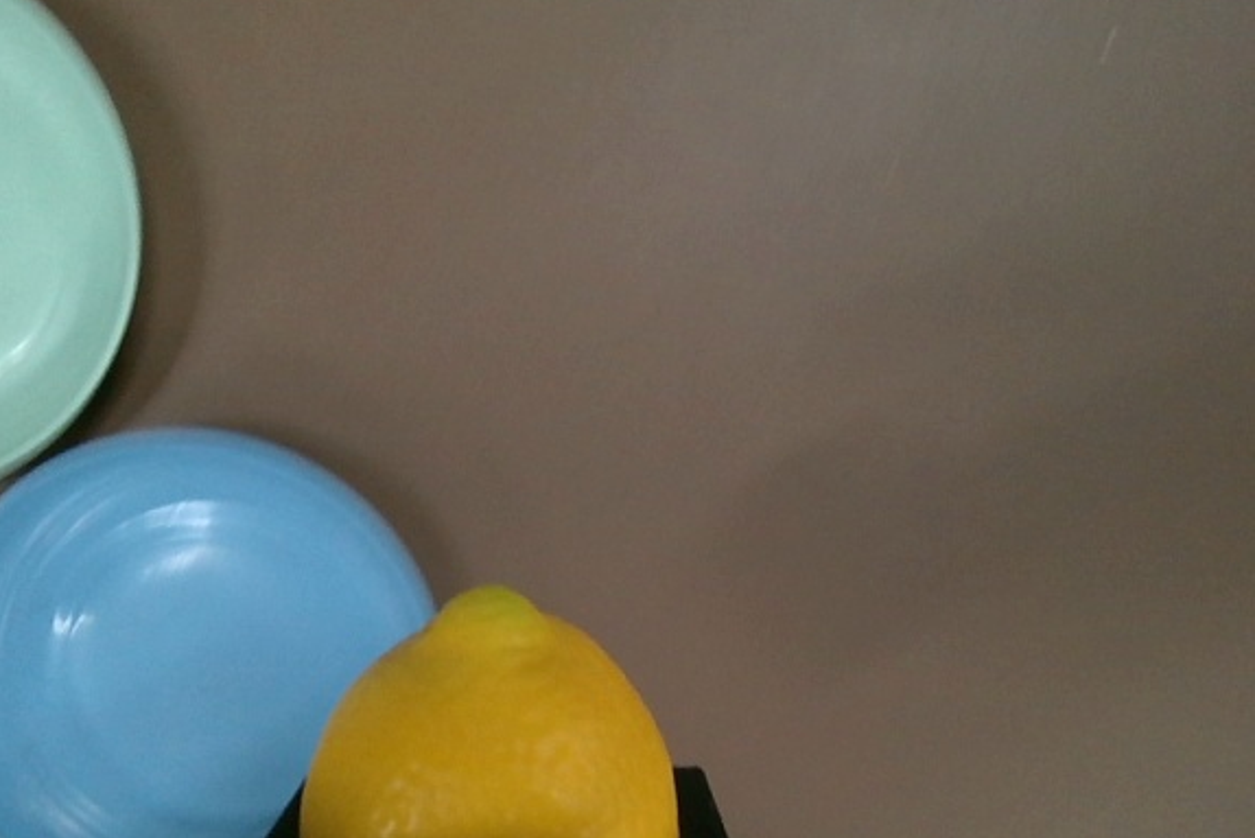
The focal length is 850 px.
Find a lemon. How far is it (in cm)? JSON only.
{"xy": [490, 797], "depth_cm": 12.1}
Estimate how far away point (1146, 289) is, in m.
0.33
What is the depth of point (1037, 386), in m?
0.34
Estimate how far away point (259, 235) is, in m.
0.33
